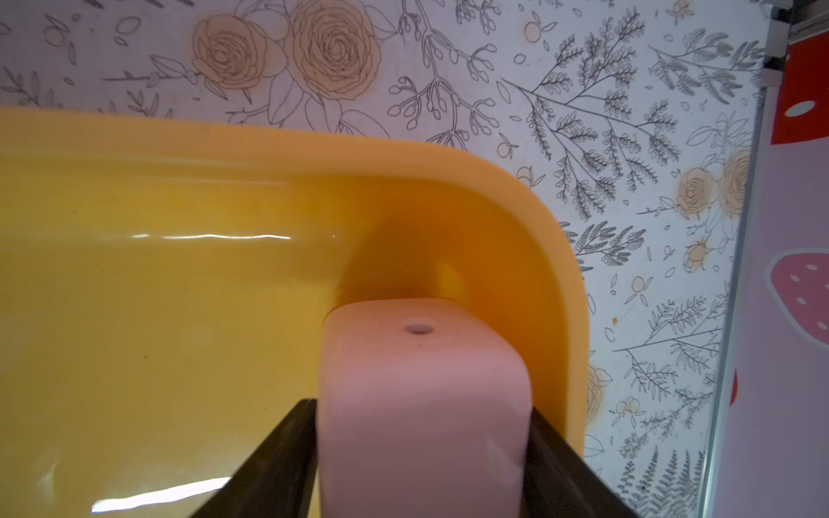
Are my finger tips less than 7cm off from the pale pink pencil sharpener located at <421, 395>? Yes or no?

yes

